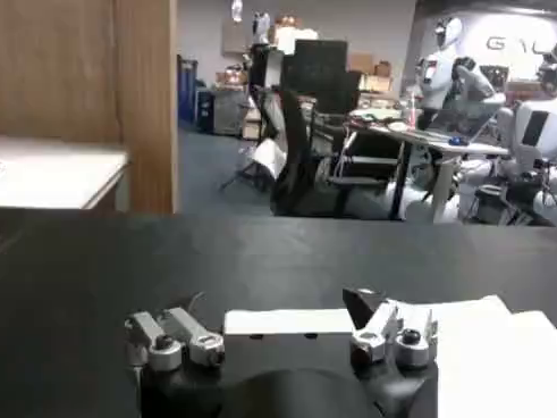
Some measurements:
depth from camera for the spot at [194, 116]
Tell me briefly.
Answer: That's 6.05 m.
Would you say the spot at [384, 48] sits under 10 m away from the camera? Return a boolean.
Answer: true
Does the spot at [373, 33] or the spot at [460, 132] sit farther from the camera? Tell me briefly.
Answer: The spot at [373, 33] sits farther back.
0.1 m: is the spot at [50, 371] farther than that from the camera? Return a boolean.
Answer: true
